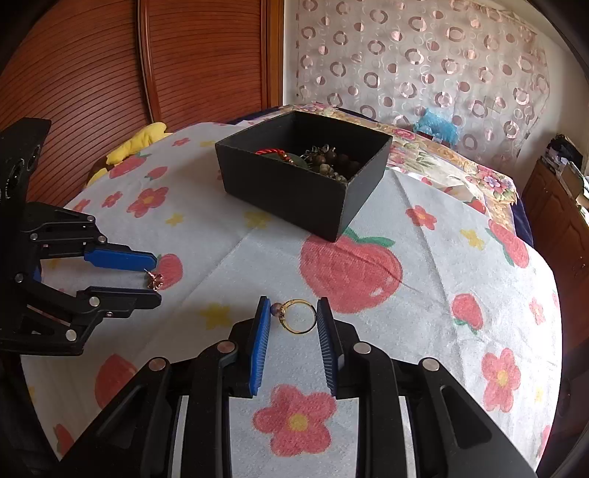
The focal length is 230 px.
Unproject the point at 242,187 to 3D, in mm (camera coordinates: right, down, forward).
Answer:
(-47, -47, 200)

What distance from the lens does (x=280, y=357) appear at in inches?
4.66

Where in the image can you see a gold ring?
[295, 328]

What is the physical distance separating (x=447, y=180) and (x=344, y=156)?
0.858 metres

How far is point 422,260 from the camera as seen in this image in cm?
16.7

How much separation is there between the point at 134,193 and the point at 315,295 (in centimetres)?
25.4

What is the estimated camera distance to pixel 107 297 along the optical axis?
100mm

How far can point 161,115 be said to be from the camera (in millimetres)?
698

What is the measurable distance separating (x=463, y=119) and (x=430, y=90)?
1.184 feet

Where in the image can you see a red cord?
[271, 150]

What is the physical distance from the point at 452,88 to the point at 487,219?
182.0 cm

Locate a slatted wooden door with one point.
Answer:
(91, 66)

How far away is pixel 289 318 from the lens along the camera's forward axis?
136 mm

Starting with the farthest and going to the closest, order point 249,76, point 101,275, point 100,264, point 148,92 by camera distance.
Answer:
point 249,76
point 148,92
point 101,275
point 100,264

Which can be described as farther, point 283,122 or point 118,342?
point 283,122

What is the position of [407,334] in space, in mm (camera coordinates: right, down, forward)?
(74, 61, 125)

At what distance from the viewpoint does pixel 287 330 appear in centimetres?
13.0

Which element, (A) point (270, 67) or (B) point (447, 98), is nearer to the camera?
(A) point (270, 67)

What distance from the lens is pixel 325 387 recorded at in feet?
0.348

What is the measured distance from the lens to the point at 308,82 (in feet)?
5.888
